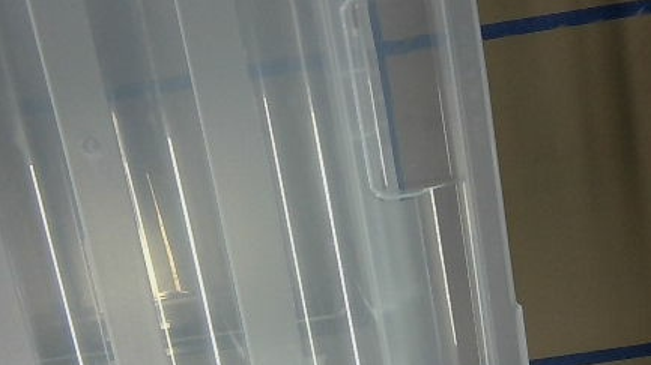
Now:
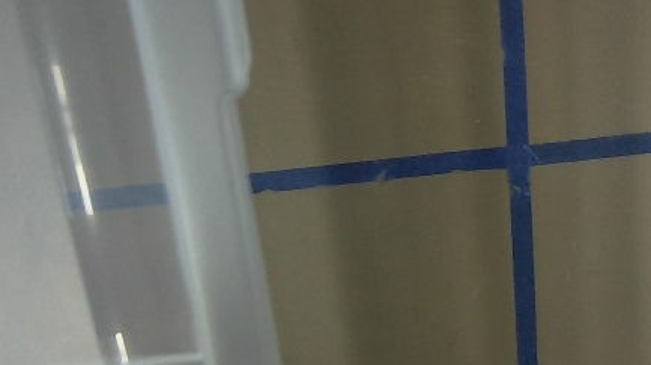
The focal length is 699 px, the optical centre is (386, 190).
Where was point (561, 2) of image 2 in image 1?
out of view
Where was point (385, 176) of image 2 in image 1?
[643, 11]
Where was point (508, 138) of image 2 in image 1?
out of view
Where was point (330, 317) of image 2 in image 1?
[602, 121]
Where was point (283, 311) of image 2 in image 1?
[568, 118]
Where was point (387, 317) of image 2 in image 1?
[643, 120]
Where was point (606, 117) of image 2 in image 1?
out of view
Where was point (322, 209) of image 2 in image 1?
[599, 38]
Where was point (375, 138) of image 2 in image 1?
out of view
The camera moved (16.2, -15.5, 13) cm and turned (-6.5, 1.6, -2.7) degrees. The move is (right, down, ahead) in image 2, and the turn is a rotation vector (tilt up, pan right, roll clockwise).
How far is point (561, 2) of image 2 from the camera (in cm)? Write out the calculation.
In image 1: out of view, so can't triangulate
Estimated depth ≈ 29.5 cm
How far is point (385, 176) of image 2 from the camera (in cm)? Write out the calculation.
In image 1: (643, 11)
Lens distortion: small
Without the rotation = (643, 11) rotated by (6.5, -1.6, 2.7) degrees = (640, -62)
Shift in x = 640 - 385 = 255 px
Pixels from centre = 640 - 386 = 254 px
Depth = (focal length · move right - pixels from centre · move ahead) / shift = (699 · 16.2 - 254 · 13) / 255 = (11323.8 - 3302) / 255 = 8021.8 / 255 = 31.5 cm
